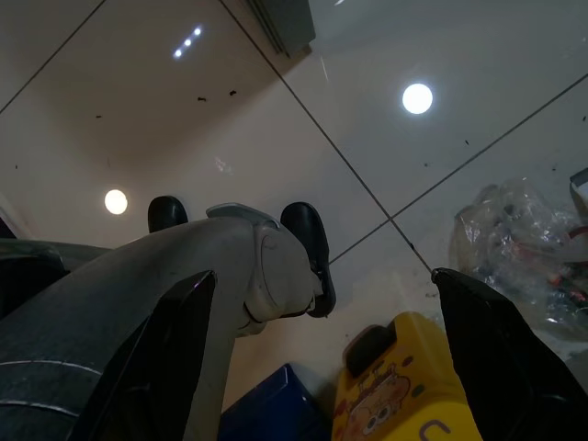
Prompt: I need to know if pixel (442, 205) is closer than 0.27 m to the camera.
A: No B: Yes
Response: A

Prompt: is pixel (183, 246) nearer to camera compared to pixel (305, 152)
A: Yes B: No
Response: A

Prompt: Kindly provide the distance between pixel (442, 205) and pixel (305, 152).
A: 0.55 m B: 0.85 m C: 0.23 m D: 0.36 m
Response: C

Prompt: How far into the scene is pixel (479, 195), counting from the camera?
A: 0.56 m B: 0.90 m C: 0.34 m
Response: A

Prompt: Where along the depth axis is pixel (354, 248), counting from the camera?
A: 0.29 m B: 0.61 m C: 0.14 m D: 1.29 m
Response: B

Prompt: Find the distance between pixel (297, 152) and the camera.
A: 0.37 m B: 0.60 m C: 0.99 m D: 0.23 m
Response: B

Prompt: Determine whether pixel (323, 36) is located at a distance greater than 1 m from the camera.
A: Yes B: No
Response: B

